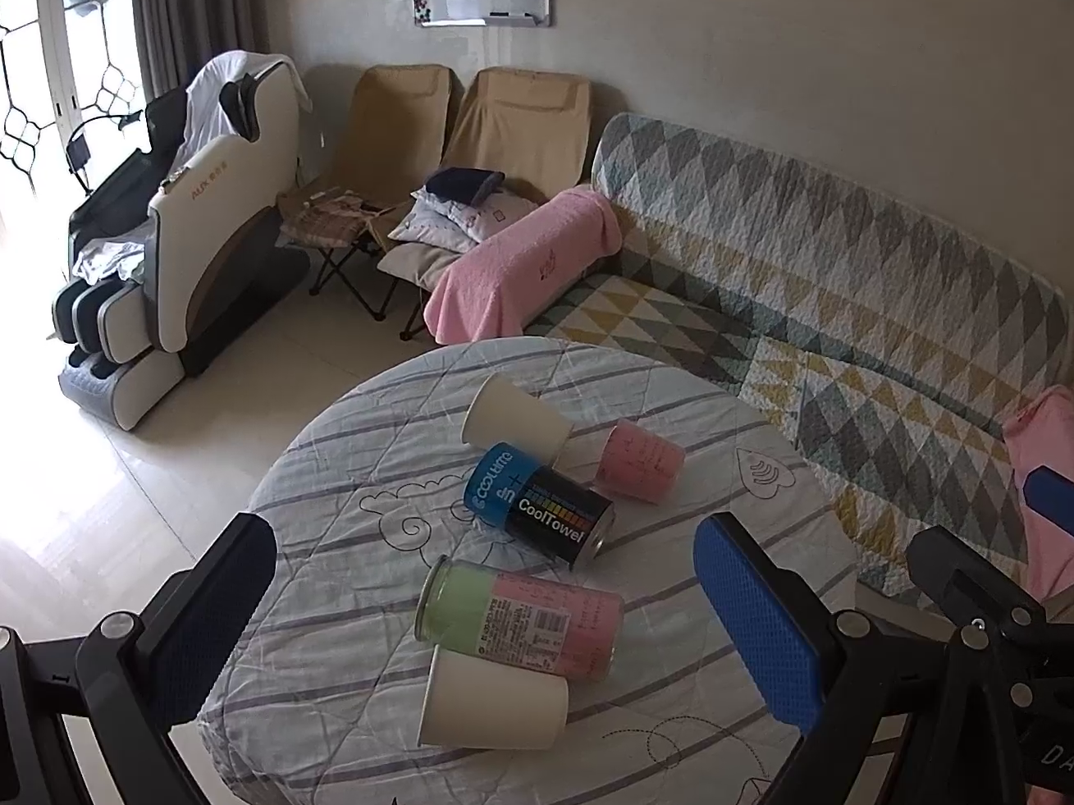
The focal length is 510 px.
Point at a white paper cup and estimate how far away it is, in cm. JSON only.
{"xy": [481, 703], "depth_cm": 25.1}
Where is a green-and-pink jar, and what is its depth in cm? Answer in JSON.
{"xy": [476, 610], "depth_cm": 30.0}
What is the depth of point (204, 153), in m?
1.428
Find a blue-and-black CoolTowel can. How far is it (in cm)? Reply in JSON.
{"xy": [513, 491], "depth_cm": 38.1}
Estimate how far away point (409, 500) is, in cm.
44.2
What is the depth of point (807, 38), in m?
0.930
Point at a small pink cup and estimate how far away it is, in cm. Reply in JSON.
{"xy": [640, 466], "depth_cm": 40.3}
